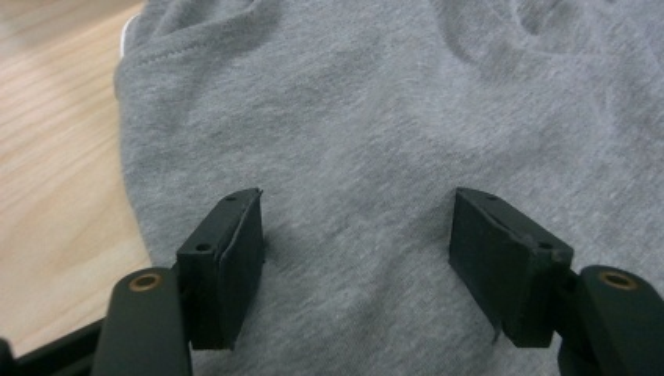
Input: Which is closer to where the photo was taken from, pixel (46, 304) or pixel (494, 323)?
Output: Pixel (494, 323) is nearer.
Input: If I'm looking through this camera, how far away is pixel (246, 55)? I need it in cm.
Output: Around 12.4 cm.
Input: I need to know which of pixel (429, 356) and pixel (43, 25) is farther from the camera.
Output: Pixel (43, 25) is the farther one.
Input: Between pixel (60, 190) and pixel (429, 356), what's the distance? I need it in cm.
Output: approx 13.1 cm
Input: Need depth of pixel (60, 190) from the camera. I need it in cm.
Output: 11.9 cm, roughly.
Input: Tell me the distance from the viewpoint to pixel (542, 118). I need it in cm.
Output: I'd estimate 11.1 cm.
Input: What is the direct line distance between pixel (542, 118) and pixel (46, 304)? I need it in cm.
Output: Roughly 16.6 cm.
